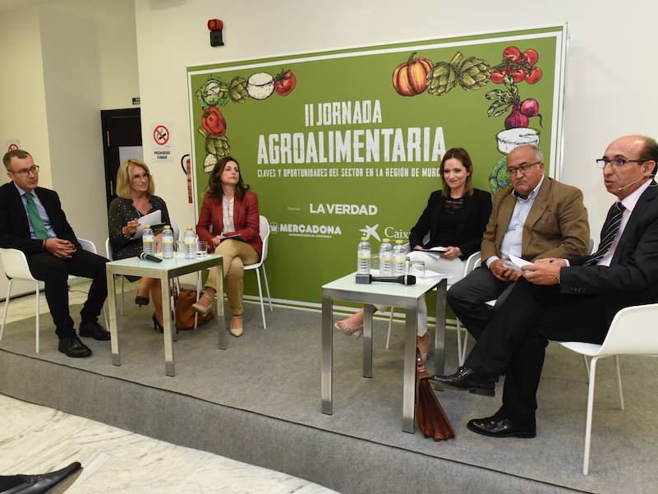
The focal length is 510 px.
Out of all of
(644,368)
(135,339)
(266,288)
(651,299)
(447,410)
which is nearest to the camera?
(651,299)

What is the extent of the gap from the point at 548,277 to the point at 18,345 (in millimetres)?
3306

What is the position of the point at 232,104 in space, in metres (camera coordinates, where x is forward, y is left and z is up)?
(4.27, 0.80, 1.19)

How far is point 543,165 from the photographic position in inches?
118

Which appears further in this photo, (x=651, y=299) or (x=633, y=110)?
(x=633, y=110)

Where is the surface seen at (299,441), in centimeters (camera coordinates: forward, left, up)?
(227, 13, -87)

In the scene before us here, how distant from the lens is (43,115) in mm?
5688

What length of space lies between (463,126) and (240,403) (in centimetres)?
229

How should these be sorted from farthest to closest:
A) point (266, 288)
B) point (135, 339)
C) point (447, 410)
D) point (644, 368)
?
point (266, 288) > point (135, 339) > point (644, 368) > point (447, 410)

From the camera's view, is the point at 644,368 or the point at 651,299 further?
the point at 644,368

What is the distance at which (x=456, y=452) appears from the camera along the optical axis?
79.7 inches

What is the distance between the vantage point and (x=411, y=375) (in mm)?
2158

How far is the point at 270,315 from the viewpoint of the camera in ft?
13.5

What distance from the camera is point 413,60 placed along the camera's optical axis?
354 centimetres

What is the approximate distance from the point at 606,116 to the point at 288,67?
7.58 ft

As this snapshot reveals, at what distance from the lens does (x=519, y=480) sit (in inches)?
72.8

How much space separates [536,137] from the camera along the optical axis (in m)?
3.23

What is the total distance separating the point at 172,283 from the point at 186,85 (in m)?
1.96

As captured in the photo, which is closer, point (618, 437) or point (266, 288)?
point (618, 437)

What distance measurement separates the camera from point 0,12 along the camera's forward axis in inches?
229

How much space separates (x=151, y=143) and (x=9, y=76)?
2.24m

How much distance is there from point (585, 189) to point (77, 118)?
5438 mm

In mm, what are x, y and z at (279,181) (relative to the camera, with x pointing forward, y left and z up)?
(4168, 402, 538)
